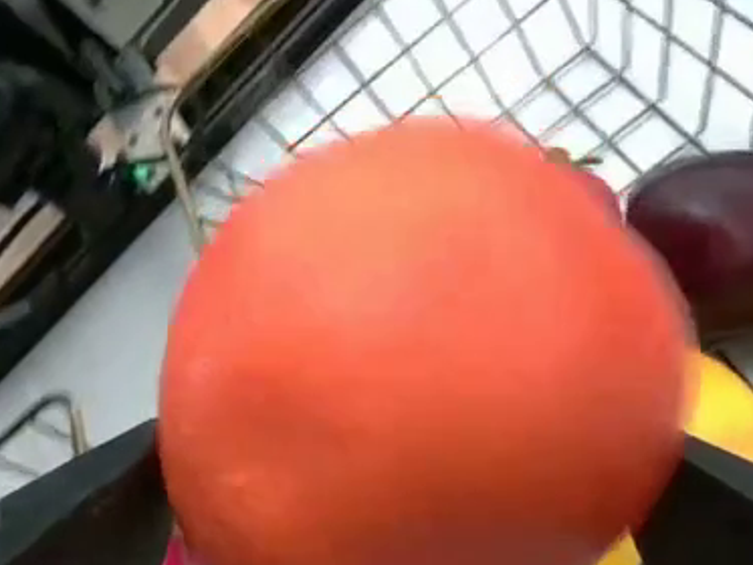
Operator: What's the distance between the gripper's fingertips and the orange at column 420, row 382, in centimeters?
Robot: 5 centimeters
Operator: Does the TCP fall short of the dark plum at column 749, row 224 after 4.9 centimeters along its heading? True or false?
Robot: True
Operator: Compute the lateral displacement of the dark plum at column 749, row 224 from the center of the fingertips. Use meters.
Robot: Right: 0.12 meters
